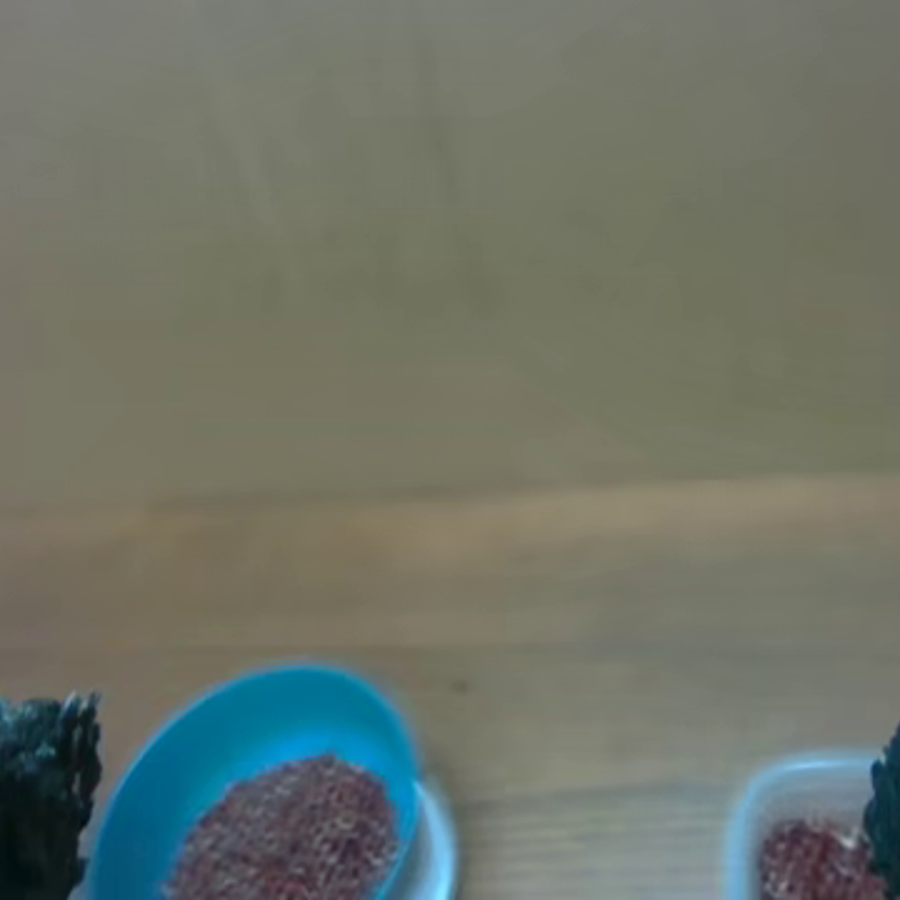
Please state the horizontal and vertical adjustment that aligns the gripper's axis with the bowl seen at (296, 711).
The gripper should go 11.7 cm to the left and 25.6 cm down.
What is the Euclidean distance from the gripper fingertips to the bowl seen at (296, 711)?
39.9 cm, roughly.
